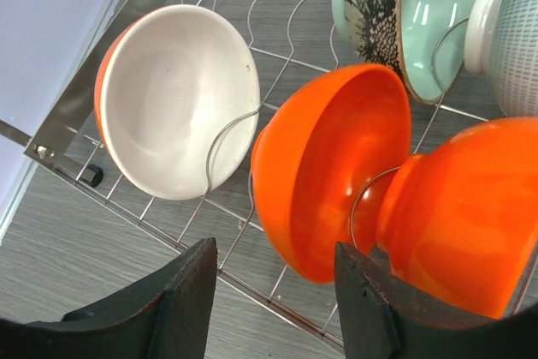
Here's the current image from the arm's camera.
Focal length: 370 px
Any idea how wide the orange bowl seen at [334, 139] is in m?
I'd estimate 0.098 m.
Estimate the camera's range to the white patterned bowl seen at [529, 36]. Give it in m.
I'd say 0.164 m.
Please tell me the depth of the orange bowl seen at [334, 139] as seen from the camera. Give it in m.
Around 0.199 m.
